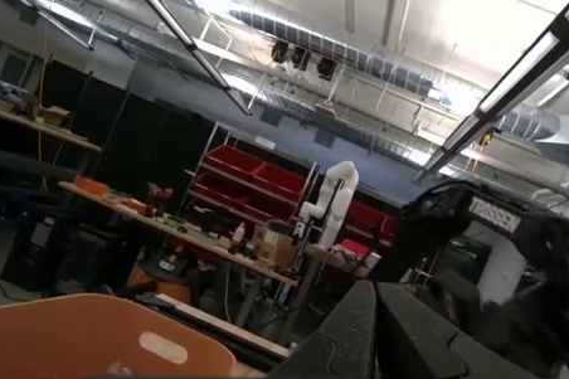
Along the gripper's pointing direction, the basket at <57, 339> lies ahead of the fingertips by 0.256 m.
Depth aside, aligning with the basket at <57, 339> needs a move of 0.305 m to the left and 0.193 m down.
